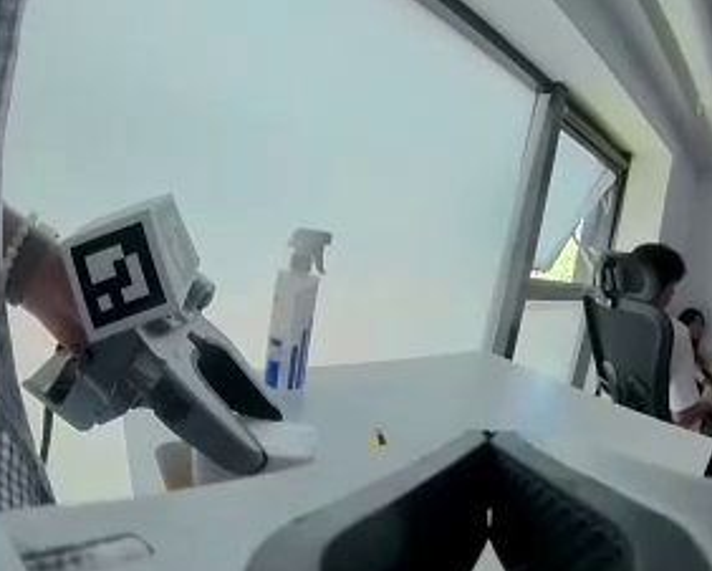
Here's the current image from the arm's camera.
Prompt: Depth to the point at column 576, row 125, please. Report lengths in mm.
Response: 1377 mm or so.

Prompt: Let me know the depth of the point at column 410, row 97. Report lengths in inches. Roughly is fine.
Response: 42 in.

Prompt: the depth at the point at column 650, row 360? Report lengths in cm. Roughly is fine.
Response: About 91 cm.

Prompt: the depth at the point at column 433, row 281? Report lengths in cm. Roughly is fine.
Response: Its depth is about 128 cm.

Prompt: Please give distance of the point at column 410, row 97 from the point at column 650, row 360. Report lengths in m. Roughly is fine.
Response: Around 1.10 m, point to point.

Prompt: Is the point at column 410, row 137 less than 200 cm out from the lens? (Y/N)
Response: Y.

